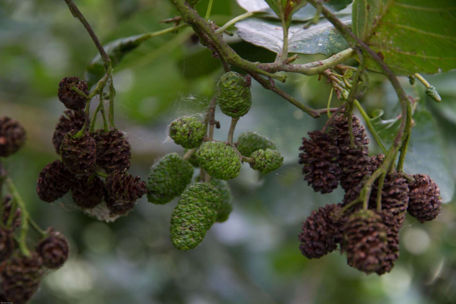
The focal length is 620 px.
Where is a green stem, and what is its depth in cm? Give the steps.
Pixel: (22, 217)
Opposite edges: (10, 178), (28, 256)
Apparent span = sqrt((28 - 10)^2 + (256 - 178)^2) = 80 px
Real span: about 2.2 cm
Distance = focal length * real span / apparent span = 620 * 2.2 / 80 = 17.1 cm
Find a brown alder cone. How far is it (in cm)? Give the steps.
Pixel: (365, 241)
Opposite edges: (363, 209), (368, 273)
Apparent span = sqrt((368 - 363)^2 + (273 - 209)^2) = 64 px
Real span: about 1.6 cm
Distance = focal length * real span / apparent span = 620 * 1.6 / 64 = 15.5 cm
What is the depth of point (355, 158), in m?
0.182
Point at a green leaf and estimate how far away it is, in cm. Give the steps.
Pixel: (296, 36)
Opposite edges: (238, 31), (346, 42)
Apparent span = sqrt((346 - 238)^2 + (42 - 31)^2) = 109 px
Real span: about 3.7 cm
Distance = focal length * real span / apparent span = 620 * 3.7 / 109 = 21.0 cm
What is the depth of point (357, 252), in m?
0.158
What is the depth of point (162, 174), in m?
0.218
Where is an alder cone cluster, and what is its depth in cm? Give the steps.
Pixel: (352, 219)
Opposite edges: (320, 131), (393, 266)
Apparent span = sqrt((393 - 320)^2 + (266 - 131)^2) = 153 px
Real span: about 4.4 cm
Distance = focal length * real span / apparent span = 620 * 4.4 / 153 = 17.8 cm
